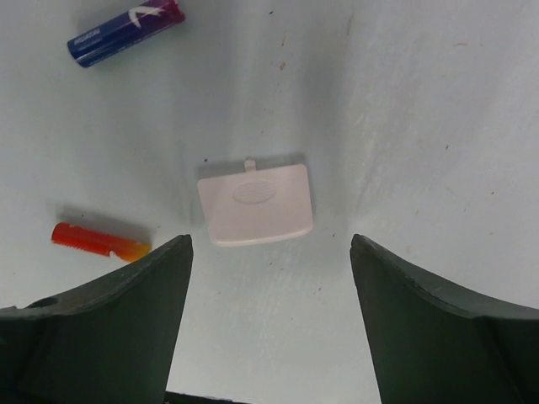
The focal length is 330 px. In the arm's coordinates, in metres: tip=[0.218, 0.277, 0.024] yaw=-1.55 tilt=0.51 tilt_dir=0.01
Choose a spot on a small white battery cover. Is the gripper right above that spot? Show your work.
Small white battery cover: pixel (255, 204)
Going straight down, the gripper lands at: (270, 229)
Offset right in the image: about -0.007 m
Offset up in the image: about 0.014 m
Image right, in the arm's axes = (cos(yaw), sin(yaw)) = (cos(-1.55), sin(-1.55)) = (0.021, -1.000)
Image up, in the arm's axes = (-sin(yaw), cos(yaw)) = (1.000, 0.021)
Move = offset right * image right + offset up * image up = -0.007 * (0.021, -1.000) + 0.014 * (1.000, 0.021) = (0.014, 0.007) m
New position = tip + move = (0.218, 0.277) + (0.014, 0.007) = (0.232, 0.284) m
Distance to move = sqrt(0.014^2 + 0.007^2) = 0.016 m
Lined up (within 0.02 m)? 0.016 < 0.02, so yes
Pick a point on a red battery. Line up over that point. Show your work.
Red battery: pixel (99, 240)
Going straight down, the gripper lands at: (270, 229)
Offset right in the image: about -0.079 m
Offset up in the image: about 0.001 m
Image right, in the arm's axes = (cos(yaw), sin(yaw)) = (cos(-1.55), sin(-1.55)) = (0.021, -1.000)
Image up, in the arm's axes = (-sin(yaw), cos(yaw)) = (1.000, 0.021)
Move = offset right * image right + offset up * image up = -0.079 * (0.021, -1.000) + 0.001 * (1.000, 0.021) = (-0.001, 0.079) m
New position = tip + move = (0.218, 0.277) + (-0.001, 0.079) = (0.217, 0.356) m
Distance to move = sqrt((-0.001)^2 + 0.079^2) = 0.079 m
Lined up before the move (within 0.02 m)? 0.079 >= 0.02, so no
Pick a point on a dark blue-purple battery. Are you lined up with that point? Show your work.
Dark blue-purple battery: pixel (126, 32)
Going straight down, the gripper lands at: (270, 229)
Offset right in the image: about -0.049 m
Offset up in the image: about 0.085 m
Image right, in the arm's axes = (cos(yaw), sin(yaw)) = (cos(-1.55), sin(-1.55)) = (0.021, -1.000)
Image up, in the arm's axes = (-sin(yaw), cos(yaw)) = (1.000, 0.021)
Move = offset right * image right + offset up * image up = -0.049 * (0.021, -1.000) + 0.085 * (1.000, 0.021) = (0.084, 0.051) m
New position = tip + move = (0.218, 0.277) + (0.084, 0.051) = (0.302, 0.328) m
Distance to move = sqrt(0.084^2 + 0.051^2) = 0.098 m
Lined up (within 0.02 m)? 0.098 >= 0.02, so no
